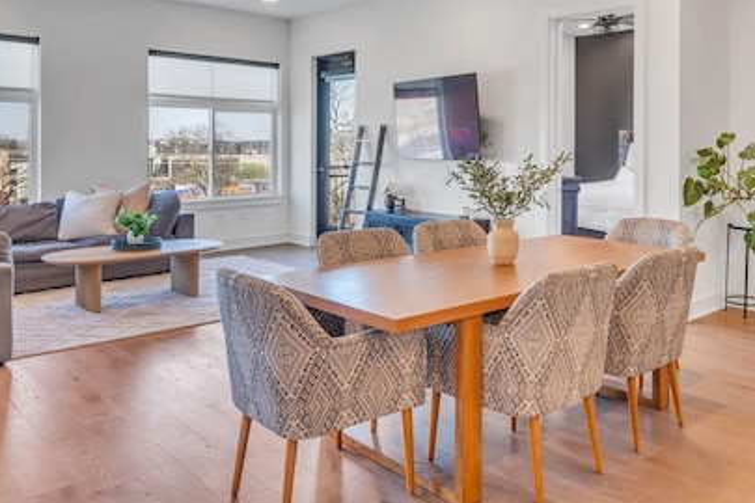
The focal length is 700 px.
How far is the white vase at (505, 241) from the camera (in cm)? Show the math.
Edge pixels: (503, 217), (503, 266)
Real size ≈ 21.5 cm
Apparent size = 266 - 217 = 49 px
Distance = focal length * real size / apparent size = 700 * 21.5 / 49 = 307.1 cm
